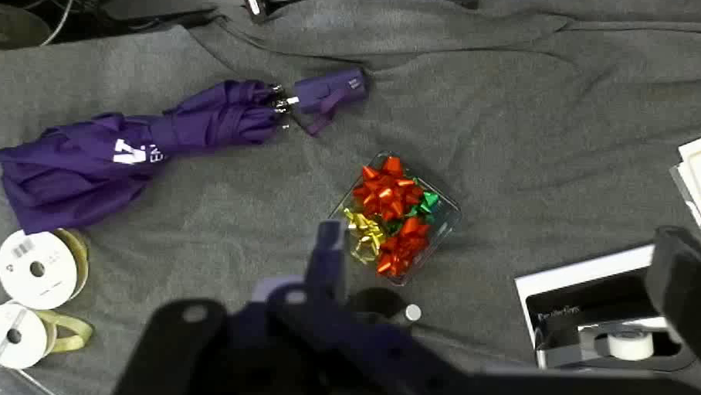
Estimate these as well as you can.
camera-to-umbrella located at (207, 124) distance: 591 millimetres
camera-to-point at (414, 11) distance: 600 millimetres
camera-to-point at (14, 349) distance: 752 millimetres
